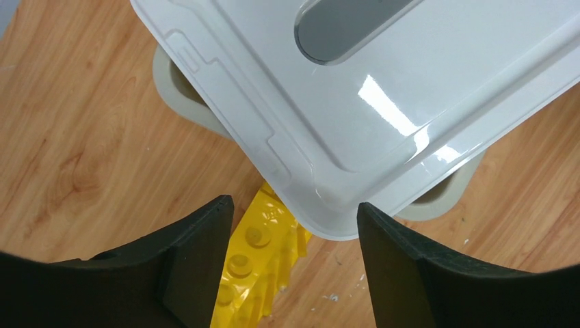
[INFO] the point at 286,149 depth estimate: 16.8 cm.
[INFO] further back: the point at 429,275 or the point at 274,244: The point at 274,244.
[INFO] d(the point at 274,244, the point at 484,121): 17.6 cm.
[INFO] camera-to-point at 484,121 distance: 16.4 cm.
